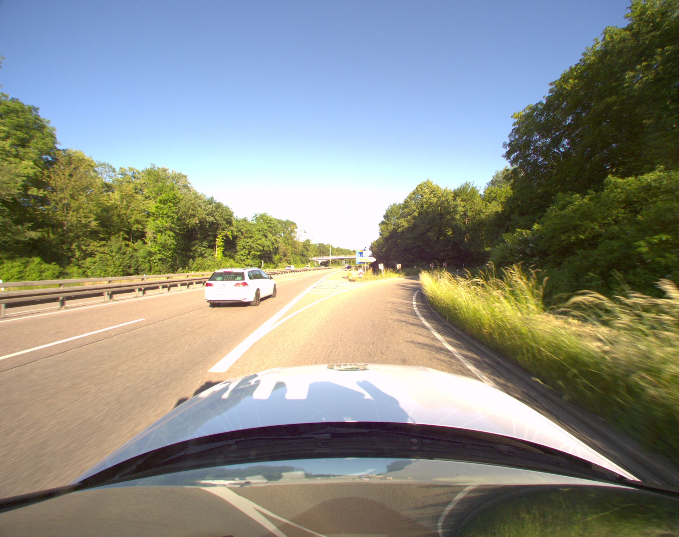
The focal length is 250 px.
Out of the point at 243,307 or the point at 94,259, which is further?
the point at 94,259

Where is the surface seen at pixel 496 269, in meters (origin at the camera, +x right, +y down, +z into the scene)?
(8.69, 0.17, 14.49)

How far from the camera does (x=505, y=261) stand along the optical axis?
1427 cm

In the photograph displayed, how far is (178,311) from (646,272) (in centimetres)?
1361

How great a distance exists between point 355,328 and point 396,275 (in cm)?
2471

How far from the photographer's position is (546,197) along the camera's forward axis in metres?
20.4

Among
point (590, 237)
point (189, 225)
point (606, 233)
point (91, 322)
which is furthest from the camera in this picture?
point (189, 225)

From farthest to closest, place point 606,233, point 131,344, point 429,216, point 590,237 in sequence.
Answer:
point 429,216, point 590,237, point 606,233, point 131,344

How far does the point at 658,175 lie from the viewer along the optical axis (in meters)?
10.6

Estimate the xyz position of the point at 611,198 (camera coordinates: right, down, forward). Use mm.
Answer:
(9691, -2448, 9217)

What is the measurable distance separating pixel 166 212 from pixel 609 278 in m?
46.8

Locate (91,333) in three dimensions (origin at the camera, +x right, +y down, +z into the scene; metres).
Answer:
(-5.79, 1.49, 5.81)

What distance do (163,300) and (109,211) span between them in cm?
4048

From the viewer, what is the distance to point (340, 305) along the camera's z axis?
391 inches

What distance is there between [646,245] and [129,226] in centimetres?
5517

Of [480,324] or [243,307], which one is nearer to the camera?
[480,324]

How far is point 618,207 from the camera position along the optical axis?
34.0ft

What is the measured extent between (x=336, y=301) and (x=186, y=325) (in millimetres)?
5957

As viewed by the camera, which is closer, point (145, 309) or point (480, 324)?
point (480, 324)

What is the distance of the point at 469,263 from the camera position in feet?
151

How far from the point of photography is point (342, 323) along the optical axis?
6.92m

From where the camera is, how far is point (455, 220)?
4709 cm

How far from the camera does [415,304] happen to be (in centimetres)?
1067
